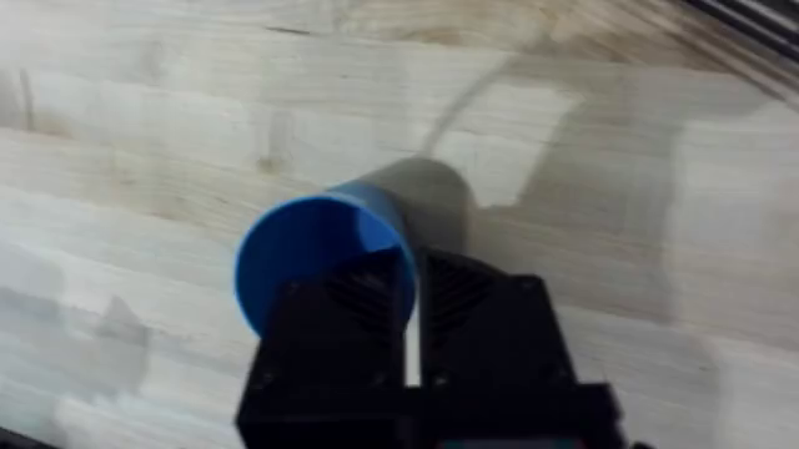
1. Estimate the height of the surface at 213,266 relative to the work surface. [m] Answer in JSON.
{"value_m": 0.000}
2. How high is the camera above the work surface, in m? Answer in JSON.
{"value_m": 0.270}
